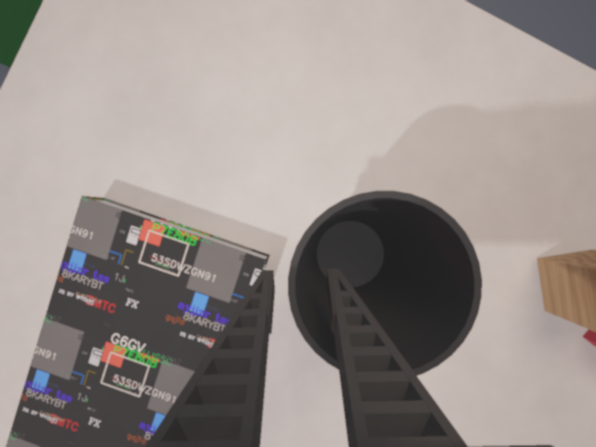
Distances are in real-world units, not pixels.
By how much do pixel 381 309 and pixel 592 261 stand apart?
0.448 ft

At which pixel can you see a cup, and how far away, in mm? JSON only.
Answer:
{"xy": [390, 275], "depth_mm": 186}

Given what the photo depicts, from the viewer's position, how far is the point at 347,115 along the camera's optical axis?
206mm

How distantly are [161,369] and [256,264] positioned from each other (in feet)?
0.319

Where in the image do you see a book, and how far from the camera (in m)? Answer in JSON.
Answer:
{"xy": [127, 326], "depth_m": 0.194}

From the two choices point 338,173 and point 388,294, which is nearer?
point 388,294

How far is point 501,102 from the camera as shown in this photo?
201 mm

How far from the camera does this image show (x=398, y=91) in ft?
0.668

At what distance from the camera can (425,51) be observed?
202 mm

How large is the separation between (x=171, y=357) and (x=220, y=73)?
0.203m

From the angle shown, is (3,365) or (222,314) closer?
(222,314)

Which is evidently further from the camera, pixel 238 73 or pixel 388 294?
pixel 238 73

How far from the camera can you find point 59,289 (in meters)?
0.195

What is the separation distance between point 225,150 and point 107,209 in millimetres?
89

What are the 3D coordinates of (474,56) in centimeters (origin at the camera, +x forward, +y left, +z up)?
(20.1, -12.4, 11.8)

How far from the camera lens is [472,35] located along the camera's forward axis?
201 millimetres

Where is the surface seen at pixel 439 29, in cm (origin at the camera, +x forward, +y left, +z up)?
(20.1, -9.9, 13.7)

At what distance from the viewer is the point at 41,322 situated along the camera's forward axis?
0.219 meters

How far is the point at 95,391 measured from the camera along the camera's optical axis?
0.645 ft
